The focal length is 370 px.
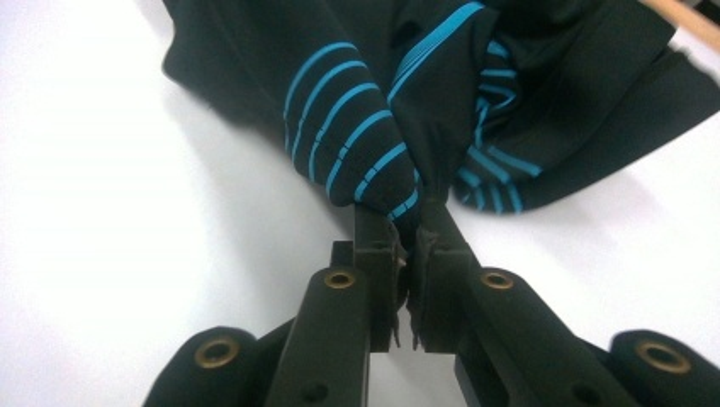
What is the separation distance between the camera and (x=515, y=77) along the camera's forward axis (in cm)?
17.6

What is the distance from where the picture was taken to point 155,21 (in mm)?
198

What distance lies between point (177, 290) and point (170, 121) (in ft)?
0.266

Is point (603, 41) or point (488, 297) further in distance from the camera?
point (603, 41)

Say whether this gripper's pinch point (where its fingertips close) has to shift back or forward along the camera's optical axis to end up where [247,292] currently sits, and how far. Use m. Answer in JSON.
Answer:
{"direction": "forward", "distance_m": 0.030}

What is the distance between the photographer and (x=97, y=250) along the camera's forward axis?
13.9 cm

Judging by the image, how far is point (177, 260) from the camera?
14.3cm

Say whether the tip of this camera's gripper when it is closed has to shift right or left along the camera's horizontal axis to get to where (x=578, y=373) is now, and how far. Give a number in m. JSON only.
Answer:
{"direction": "right", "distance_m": 0.021}

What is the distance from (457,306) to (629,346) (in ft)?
0.097

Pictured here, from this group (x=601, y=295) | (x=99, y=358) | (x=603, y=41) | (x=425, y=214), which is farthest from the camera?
(x=601, y=295)

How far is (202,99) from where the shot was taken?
18.0 centimetres

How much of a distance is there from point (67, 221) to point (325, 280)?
128 millimetres

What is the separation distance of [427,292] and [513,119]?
5.11 inches

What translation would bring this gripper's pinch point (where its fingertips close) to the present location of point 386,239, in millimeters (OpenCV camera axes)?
(-3, 0, -30)

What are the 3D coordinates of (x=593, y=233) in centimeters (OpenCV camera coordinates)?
(11.9, 1.5, 18.6)

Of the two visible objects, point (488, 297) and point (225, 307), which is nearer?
point (488, 297)

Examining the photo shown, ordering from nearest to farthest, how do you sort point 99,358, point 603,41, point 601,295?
point 99,358
point 603,41
point 601,295

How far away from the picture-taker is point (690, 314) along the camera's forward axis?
0.175 m

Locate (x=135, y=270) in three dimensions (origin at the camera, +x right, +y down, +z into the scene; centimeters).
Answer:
(-8.4, 2.5, 13.8)

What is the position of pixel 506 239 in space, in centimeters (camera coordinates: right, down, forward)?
(7.1, 1.7, 17.5)

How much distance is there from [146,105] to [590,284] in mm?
225

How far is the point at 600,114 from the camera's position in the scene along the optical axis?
0.144m

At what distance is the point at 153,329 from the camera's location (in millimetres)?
131

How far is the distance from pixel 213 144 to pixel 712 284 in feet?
0.839

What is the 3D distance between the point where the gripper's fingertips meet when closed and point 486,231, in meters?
0.081

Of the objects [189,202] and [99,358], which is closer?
[99,358]

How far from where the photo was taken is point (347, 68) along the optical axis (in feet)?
0.305
